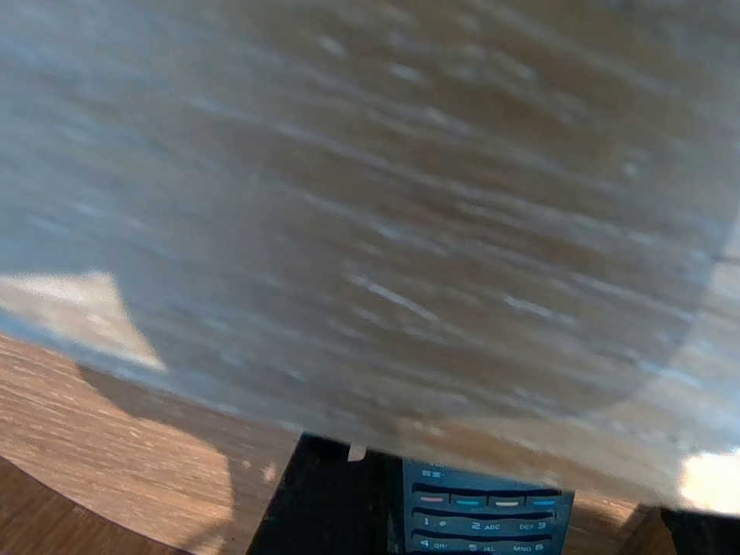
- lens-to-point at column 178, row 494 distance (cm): 18.0
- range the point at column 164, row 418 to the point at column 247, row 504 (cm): 4.3
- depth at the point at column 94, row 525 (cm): 18.3
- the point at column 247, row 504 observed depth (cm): 17.9
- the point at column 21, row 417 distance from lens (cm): 17.4
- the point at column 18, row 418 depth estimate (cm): 17.4
